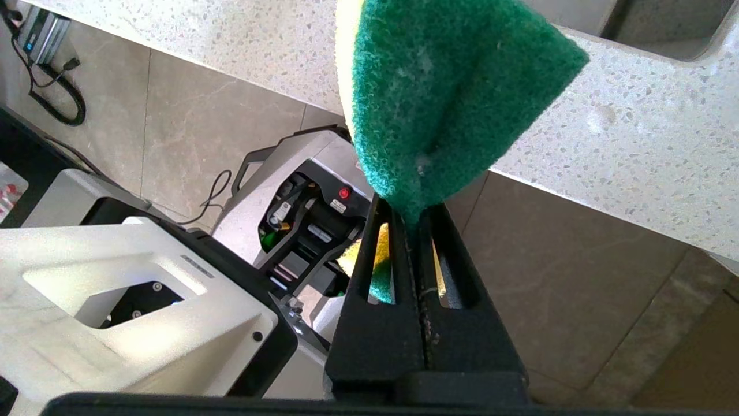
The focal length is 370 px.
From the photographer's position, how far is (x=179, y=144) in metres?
1.55

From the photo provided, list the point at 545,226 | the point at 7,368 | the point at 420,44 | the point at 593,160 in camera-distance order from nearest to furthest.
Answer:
the point at 420,44 < the point at 7,368 < the point at 593,160 < the point at 545,226

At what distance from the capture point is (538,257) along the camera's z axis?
1.32 meters

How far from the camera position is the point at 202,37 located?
0.966ft

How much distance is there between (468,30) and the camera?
86mm

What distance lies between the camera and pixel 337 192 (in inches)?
42.71

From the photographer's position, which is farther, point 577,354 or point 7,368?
point 577,354

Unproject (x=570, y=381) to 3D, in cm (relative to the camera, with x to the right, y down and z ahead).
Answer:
(74.6, 63.5, 139.1)

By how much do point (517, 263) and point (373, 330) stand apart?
1.38 meters

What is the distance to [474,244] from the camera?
1357mm

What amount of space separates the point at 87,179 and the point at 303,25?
33.6 cm

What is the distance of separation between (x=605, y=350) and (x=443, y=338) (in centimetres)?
159.5

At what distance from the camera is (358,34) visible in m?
0.08

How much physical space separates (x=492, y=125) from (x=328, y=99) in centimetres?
20.9

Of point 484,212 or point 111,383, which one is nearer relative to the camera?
point 111,383

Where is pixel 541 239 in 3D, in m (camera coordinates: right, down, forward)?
(0.599, 0.093, 1.309)

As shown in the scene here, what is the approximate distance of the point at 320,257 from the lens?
1085 millimetres

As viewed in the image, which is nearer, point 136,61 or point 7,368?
point 7,368

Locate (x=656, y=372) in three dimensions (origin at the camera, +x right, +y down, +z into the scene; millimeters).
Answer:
(1023, 573, 1324)

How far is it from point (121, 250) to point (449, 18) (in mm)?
355

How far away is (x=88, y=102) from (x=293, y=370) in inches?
72.37

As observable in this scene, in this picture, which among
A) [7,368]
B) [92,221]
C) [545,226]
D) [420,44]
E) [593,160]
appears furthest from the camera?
[545,226]

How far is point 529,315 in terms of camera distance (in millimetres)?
1372
